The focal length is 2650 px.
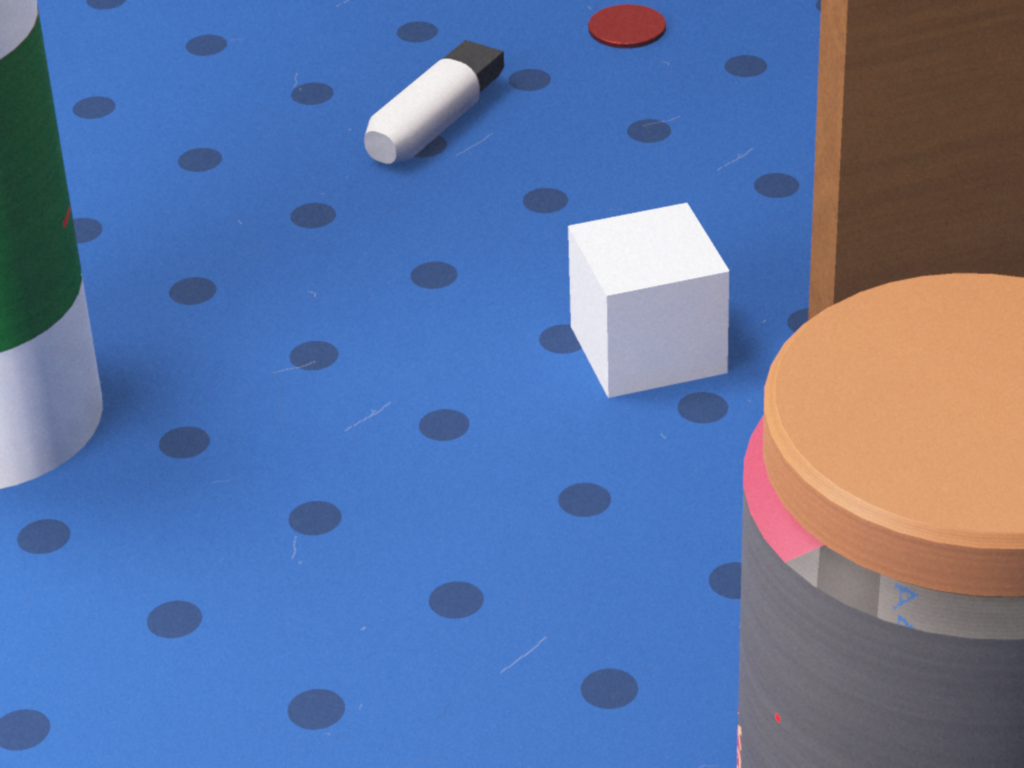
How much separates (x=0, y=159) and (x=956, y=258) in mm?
229

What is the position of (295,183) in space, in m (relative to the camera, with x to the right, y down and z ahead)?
(-0.062, -0.057, 0.757)

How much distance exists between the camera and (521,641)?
23.77 inches

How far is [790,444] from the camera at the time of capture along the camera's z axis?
47.9 centimetres

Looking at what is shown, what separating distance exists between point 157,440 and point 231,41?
0.20 metres

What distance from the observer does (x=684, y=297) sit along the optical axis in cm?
66.1

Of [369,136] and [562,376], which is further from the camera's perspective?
[369,136]

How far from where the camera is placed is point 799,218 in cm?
73.4

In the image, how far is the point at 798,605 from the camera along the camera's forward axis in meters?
0.49

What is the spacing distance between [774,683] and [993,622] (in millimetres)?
54

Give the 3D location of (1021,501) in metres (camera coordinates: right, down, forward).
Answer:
(0.089, 0.021, 0.464)

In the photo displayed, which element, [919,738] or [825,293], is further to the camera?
[825,293]

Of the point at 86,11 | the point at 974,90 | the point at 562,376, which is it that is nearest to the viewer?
the point at 974,90

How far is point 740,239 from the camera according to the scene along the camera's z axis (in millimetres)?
727

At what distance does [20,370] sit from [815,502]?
0.24m

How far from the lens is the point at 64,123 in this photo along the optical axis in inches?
30.99

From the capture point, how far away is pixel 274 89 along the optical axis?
0.80 m
